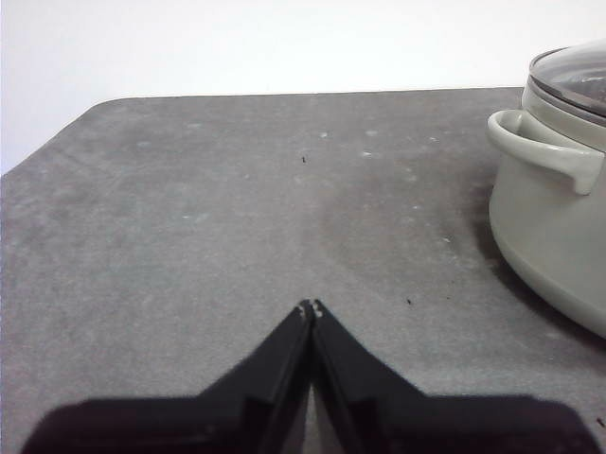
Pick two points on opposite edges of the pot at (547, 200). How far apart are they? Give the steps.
Physical size ≈ 18.1 cm
Opposite edges: (546, 53), (546, 300)
Size in pixels = 300 - 53 = 247 px
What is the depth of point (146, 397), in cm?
24.4
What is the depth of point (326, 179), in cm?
47.1
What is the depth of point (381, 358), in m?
0.26
